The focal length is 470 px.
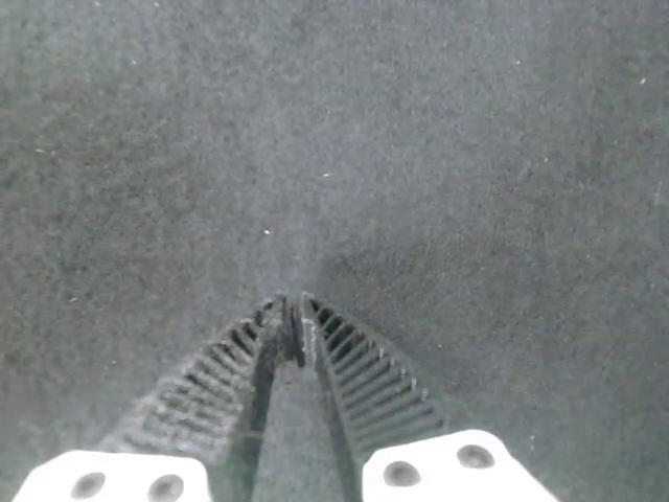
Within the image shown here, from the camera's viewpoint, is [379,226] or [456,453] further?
[379,226]

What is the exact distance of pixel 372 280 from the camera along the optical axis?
0.480 ft

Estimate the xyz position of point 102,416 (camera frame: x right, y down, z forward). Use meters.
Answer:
(-0.071, 0.054, 0.150)

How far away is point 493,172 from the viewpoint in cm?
14.4

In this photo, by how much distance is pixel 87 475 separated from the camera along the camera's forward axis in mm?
72

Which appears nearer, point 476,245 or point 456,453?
point 456,453

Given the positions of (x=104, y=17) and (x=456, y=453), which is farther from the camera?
(x=104, y=17)

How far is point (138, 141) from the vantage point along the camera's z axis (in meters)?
0.144

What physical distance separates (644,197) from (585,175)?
19mm

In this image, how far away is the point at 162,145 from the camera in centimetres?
14.4

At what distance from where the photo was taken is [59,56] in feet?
0.469

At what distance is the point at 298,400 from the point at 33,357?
0.276ft

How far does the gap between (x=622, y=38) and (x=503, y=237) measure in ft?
0.225

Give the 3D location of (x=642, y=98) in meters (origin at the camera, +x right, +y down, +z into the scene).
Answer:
(0.094, -0.043, 0.142)

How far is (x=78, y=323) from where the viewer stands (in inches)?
5.83

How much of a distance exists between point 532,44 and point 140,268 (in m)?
0.136

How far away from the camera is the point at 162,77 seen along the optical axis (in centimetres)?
14.3

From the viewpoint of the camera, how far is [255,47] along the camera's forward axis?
0.467 ft

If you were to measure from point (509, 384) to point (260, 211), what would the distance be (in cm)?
9.4

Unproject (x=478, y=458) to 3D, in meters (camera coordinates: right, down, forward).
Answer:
(0.024, 0.035, 0.078)

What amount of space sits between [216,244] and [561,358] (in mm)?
112
